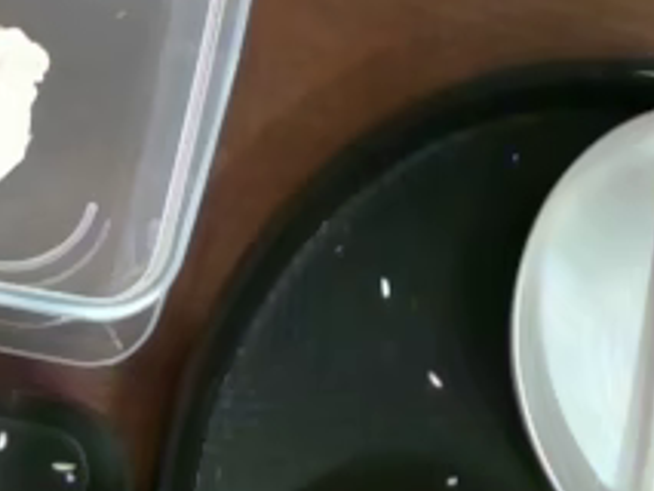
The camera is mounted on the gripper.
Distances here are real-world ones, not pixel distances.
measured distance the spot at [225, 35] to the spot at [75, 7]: 4 in
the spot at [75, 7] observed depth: 14 in
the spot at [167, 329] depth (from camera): 13 in
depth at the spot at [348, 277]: 14 in
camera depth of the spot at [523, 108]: 15 in
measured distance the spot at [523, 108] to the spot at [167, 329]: 6 in
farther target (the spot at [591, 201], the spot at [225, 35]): the spot at [591, 201]
